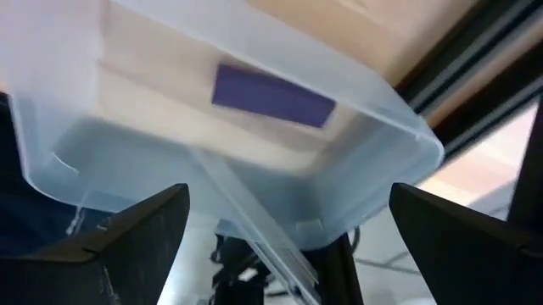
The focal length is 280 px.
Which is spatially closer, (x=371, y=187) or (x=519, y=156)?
(x=371, y=187)

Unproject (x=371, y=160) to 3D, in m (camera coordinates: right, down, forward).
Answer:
(0.065, 0.006, 0.178)

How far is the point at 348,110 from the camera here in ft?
0.626

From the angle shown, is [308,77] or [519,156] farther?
[519,156]

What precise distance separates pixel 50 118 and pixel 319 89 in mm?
132

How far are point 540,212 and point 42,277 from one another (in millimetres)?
150

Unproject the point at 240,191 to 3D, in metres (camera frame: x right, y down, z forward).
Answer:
(-0.023, 0.031, 0.212)

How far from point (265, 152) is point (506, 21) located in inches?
6.42

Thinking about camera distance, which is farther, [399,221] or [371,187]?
[371,187]

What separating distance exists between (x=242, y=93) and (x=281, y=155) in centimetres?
6.8

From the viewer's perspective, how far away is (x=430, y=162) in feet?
0.462

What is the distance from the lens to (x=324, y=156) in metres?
0.224

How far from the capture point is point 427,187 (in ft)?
0.870

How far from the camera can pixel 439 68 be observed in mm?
159

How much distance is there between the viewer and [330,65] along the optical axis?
0.134 metres

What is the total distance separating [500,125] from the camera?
17.8cm

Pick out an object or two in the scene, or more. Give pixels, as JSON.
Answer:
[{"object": "clear bin", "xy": [365, 101]}]

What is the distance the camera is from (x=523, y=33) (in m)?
0.140
